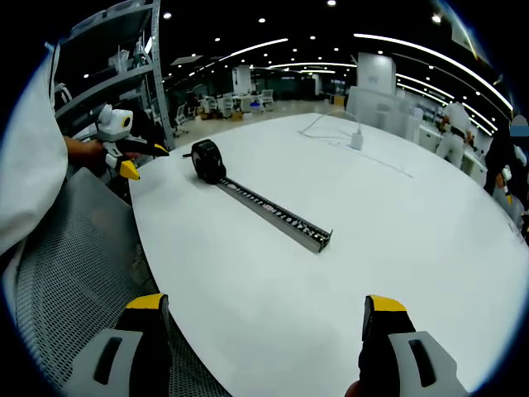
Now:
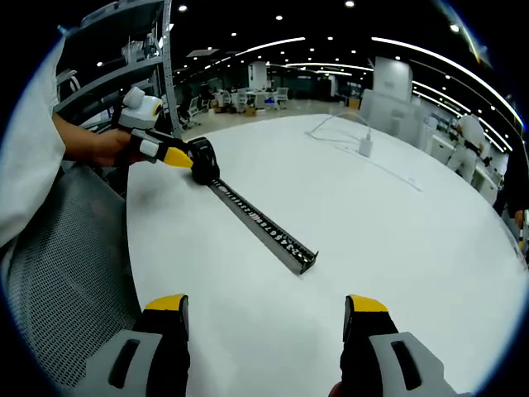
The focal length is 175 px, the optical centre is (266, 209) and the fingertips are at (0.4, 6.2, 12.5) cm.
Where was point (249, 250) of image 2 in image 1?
[268, 237]
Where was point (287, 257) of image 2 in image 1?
[304, 239]
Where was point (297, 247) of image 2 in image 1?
[313, 229]
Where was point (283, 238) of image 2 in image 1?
[298, 223]
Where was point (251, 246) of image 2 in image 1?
[270, 233]
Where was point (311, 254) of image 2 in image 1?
[326, 233]
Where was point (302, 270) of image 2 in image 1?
[321, 248]
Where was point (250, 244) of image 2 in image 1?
[267, 232]
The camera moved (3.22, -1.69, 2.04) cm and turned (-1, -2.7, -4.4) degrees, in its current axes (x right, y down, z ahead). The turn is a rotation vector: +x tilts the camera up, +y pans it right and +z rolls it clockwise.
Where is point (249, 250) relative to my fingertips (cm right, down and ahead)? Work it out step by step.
Match in image 1: (268, 237)
Lens distortion: small
Without the rotation = (268, 237) rotated by (1, 2.7, 4.4) degrees = (274, 234)
Disparity in x = 274 - 249 = 25 px
Pixels from centre = 274 - 266 = 8 px
Depth = (focal length × move right - pixels from centre × move ahead) / disparity = (175 × 3.22 - 8 × 2.04) / 25 = (563.5 - 16.32) / 25 = 547.18 / 25 = 21.9 cm
Right of the camera = (x - centre x) × depth / focal length = (249 - 266) × 21.9 / 175 = -2.1 cm
Down from the camera = (y - centre y) × depth / focal length = (250 - 209) × 21.9 / 175 = 5.1 cm
Offset = (right, down, depth) - fingertips = (-2.1, 5.1, 21.9) - (0.4, 6.2, 12.5) = (-2.5, -1.1, 9.4) cm
Would closing now pinch that exact spot? no
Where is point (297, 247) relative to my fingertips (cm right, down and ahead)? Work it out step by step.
Match in image 1: (313, 229)
Lens distortion: small
Without the rotation = (313, 229) rotated by (1, 2.7, 4.4) degrees = (320, 230)
Disparity in x = 320 - 297 = 23 px
Pixels from centre = 320 - 266 = 54 px
Depth = (focal length × move right - pixels from centre × move ahead) / disparity = (175 × 3.22 - 54 × 2.04) / 23 = (563.5 - 110.16) / 23 = 453.34 / 23 = 19.7 cm
Right of the camera ≈ 3.6 cm
Down from the camera ≈ 4.4 cm
Offset = (right, down, depth) - fingertips = (3.6, 4.4, 19.7) - (0.4, 6.2, 12.5) = (3.2, -1.8, 7.2) cm
Would closing now pinch that exact spot? no
